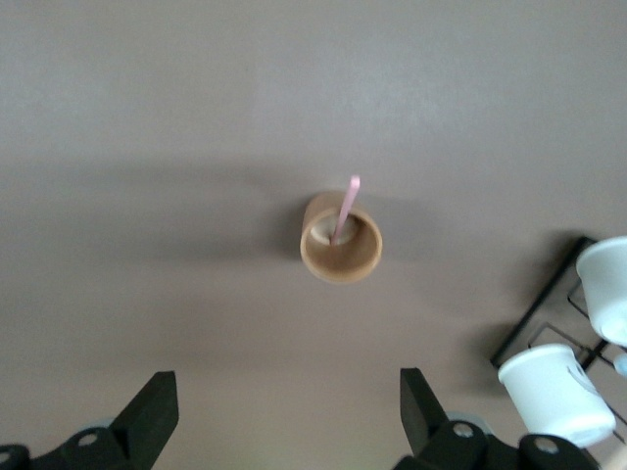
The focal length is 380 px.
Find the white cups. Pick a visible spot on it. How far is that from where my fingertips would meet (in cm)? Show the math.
Where the fingertips would meet: pixel (291, 374), depth ~ 16.4 cm
White cups: pixel (573, 387), depth ~ 40.9 cm
Ahead = object depth - fingertip depth = 40.9 - 16.4 = 24.5 cm
Right of the fingertips ~ 29.1 cm
Down from the fingertips ~ 10.5 cm
Distance = sqrt(ahead**2 + right**2 + down**2) = sqrt(24.5**2 + 29.1**2 + 10.5**2) = 39.5 cm
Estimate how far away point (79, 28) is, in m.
0.432
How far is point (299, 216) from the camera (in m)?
0.495
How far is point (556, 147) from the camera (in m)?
0.469
